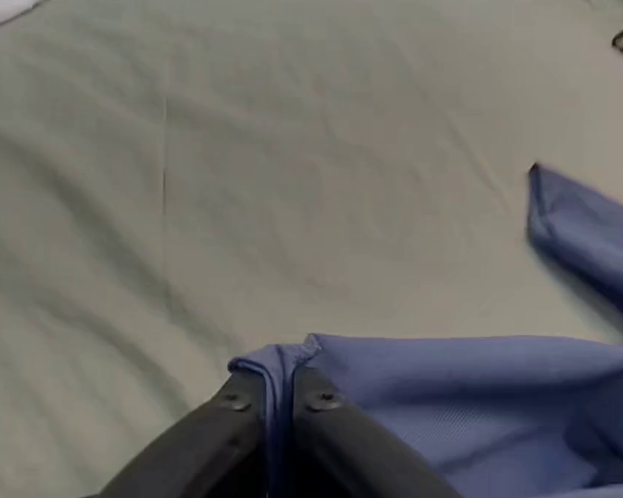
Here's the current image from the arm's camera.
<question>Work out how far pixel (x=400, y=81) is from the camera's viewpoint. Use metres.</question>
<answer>0.331 metres</answer>
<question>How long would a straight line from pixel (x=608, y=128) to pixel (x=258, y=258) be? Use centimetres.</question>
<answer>37.5 centimetres</answer>
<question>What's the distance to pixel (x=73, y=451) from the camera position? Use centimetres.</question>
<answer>14.4 centimetres</answer>
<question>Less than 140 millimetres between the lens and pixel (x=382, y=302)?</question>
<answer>No</answer>
